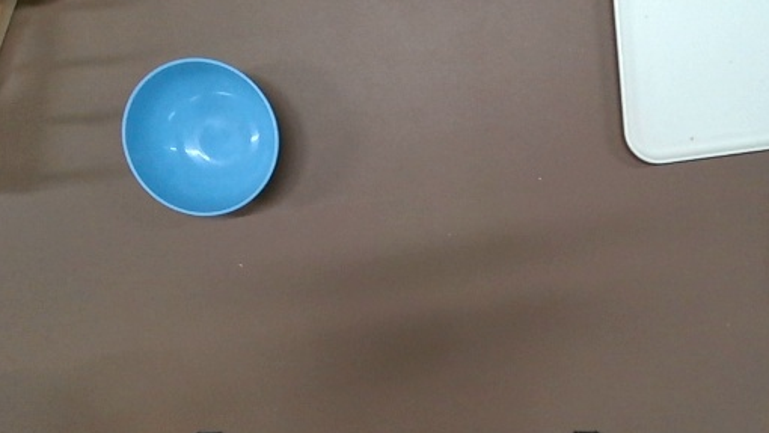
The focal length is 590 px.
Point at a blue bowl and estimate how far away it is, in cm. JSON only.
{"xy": [199, 130], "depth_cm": 53.5}
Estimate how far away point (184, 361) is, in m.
0.58
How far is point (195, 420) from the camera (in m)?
0.59
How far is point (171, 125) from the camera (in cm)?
52.3
